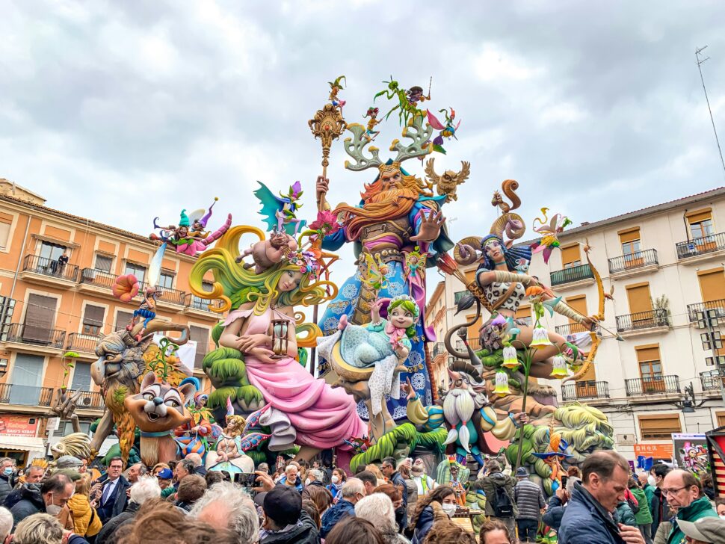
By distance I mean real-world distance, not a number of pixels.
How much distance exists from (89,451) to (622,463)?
8950 mm

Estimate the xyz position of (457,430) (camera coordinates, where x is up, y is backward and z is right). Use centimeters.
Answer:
(-312, -1051, 186)

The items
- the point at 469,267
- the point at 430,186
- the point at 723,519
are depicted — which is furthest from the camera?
the point at 469,267

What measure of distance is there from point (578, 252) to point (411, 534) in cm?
2304

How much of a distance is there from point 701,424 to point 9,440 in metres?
23.8

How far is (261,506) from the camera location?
4.19m

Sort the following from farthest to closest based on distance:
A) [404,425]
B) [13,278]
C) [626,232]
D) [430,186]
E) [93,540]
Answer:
1. [626,232]
2. [13,278]
3. [430,186]
4. [404,425]
5. [93,540]

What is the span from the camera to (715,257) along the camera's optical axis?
20.8m

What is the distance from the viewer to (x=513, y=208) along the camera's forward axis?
13.8 meters

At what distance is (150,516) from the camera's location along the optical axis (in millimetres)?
1715

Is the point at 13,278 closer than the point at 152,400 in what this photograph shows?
No

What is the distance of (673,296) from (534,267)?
628 cm

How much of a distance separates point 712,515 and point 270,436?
26.3 feet

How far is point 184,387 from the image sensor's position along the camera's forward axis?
32.4 feet

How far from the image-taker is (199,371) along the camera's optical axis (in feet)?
83.8

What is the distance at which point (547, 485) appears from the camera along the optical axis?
942cm

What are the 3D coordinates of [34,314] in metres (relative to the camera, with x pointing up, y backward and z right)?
(-1.61, -20.39, -12.52)

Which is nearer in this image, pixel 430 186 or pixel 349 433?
pixel 349 433

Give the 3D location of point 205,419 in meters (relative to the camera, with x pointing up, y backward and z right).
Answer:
(-2.58, -9.35, -2.74)

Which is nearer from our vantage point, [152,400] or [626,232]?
[152,400]

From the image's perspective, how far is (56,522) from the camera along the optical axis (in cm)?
237

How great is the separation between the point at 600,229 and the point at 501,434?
55.3 ft

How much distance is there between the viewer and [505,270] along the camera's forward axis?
1338 cm
